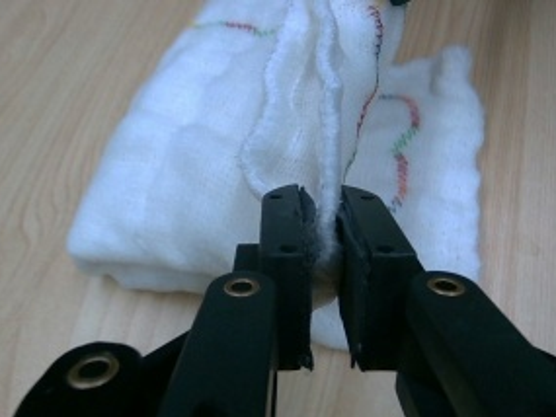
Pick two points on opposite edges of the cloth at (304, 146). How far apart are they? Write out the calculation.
Actual size ≈ 14.6 cm
Edges: (108, 146), (478, 146)
Apparent size = 478 - 108 = 370 px
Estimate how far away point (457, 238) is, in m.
0.152
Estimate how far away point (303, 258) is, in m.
0.079
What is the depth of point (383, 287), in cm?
7.9
